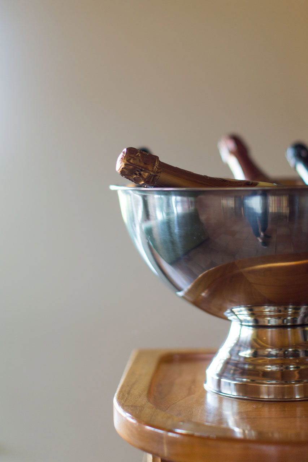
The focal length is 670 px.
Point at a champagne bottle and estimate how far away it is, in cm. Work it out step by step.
Position in the image: (169, 173)
Edge pixels: (117, 164), (274, 184)
Apparent size = √((274 − 117)² + (184 − 164)²) = 158 px
Actual size ≈ 16.1 cm
Depth = focal length × actual size / apparent size = 670 × 16.1 / 158 = 68.3 cm
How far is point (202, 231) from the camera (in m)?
0.664
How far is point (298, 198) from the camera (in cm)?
63.4
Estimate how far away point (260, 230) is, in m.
0.647
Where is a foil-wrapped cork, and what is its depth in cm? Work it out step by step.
Position in the image: (138, 166)
Edge pixels: (118, 156), (159, 176)
Apparent size = √((159 − 118)² + (176 − 156)²) = 46 px
Actual size ≈ 4.6 cm
Depth = focal length × actual size / apparent size = 670 × 4.6 / 46 = 67.0 cm
